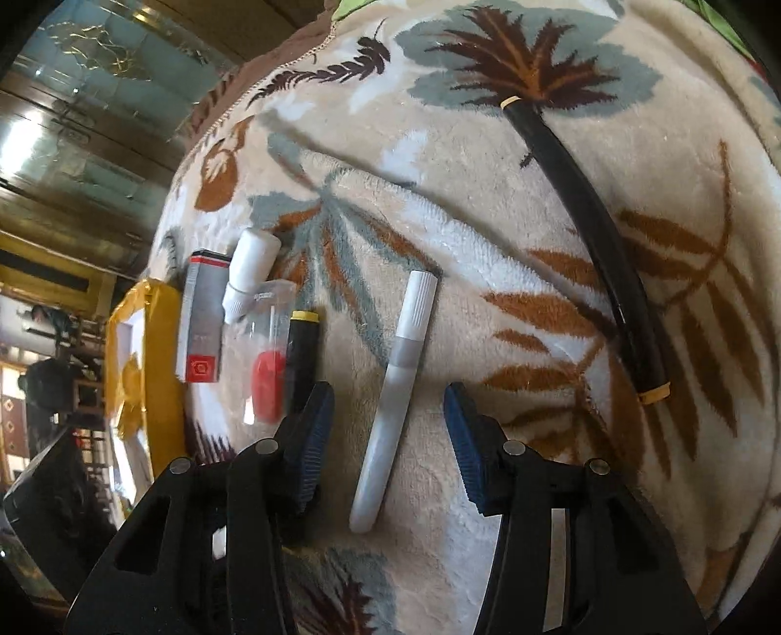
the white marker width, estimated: 1.3 centimeters
